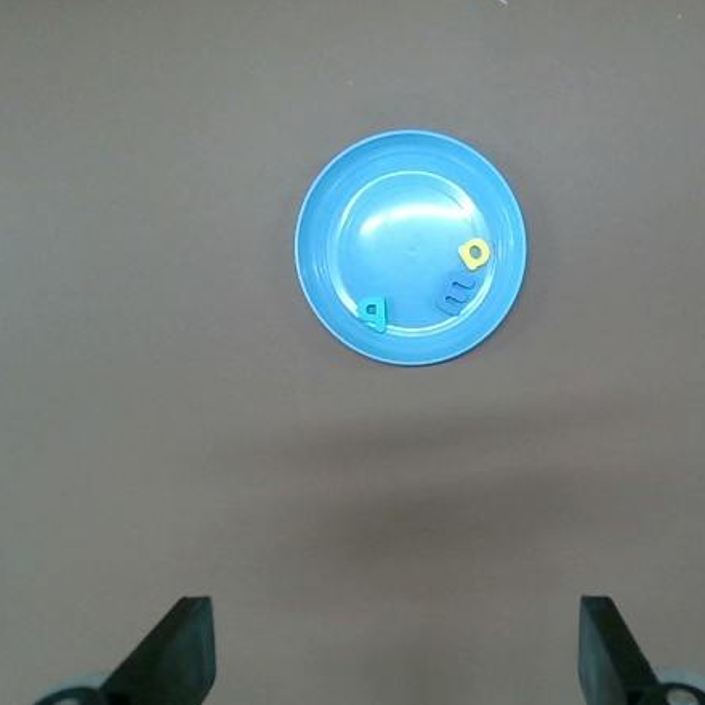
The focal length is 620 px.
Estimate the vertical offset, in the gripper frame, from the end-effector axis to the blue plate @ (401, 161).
0.213 metres up.
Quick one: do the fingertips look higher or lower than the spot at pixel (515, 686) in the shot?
Higher.
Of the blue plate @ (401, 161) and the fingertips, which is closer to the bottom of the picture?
The fingertips.
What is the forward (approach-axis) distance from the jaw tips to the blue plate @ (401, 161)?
Approx. 0.387 metres.
